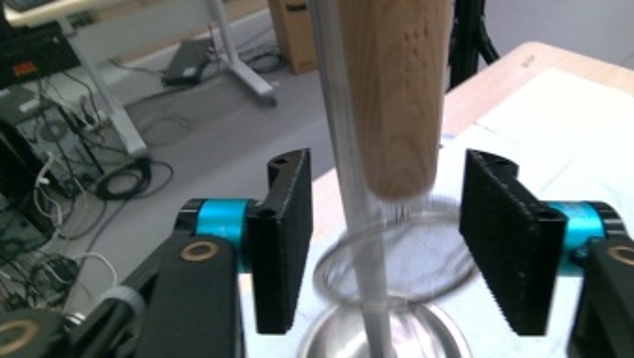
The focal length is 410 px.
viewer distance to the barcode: not in view
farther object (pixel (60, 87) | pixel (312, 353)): pixel (60, 87)
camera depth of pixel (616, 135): 49cm
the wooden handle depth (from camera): 8cm
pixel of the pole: (340, 126)
